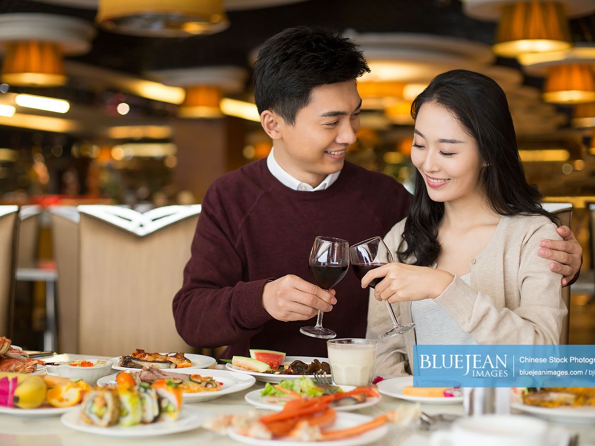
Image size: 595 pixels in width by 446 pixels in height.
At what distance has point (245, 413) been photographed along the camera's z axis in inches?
43.0

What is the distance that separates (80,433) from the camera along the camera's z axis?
113cm

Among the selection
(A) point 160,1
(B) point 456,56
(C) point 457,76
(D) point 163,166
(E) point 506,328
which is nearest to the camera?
(E) point 506,328

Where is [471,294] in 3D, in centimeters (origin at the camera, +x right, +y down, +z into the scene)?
(37, 15, 150)

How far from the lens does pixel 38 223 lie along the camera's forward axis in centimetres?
466

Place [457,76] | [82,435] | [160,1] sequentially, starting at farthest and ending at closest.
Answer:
[160,1], [457,76], [82,435]

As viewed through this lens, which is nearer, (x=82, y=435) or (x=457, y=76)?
(x=82, y=435)

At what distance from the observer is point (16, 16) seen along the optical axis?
22.9ft

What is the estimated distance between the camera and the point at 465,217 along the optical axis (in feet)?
6.33

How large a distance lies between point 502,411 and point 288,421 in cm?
32

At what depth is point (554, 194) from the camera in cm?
750

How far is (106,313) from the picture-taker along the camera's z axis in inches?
92.0

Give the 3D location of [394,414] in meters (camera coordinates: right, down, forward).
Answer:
(0.15, 0.31, 1.14)

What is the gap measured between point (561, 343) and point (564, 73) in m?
6.16

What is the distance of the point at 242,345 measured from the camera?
214 centimetres

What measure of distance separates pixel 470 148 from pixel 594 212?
3.20 ft

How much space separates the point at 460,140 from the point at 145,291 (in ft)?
3.81

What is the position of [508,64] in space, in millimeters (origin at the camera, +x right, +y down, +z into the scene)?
(3265, -2460, 11059)

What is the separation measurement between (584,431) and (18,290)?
5450 millimetres

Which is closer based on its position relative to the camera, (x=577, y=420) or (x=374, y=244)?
(x=577, y=420)

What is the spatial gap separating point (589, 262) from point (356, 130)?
3319mm

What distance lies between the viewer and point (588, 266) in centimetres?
494
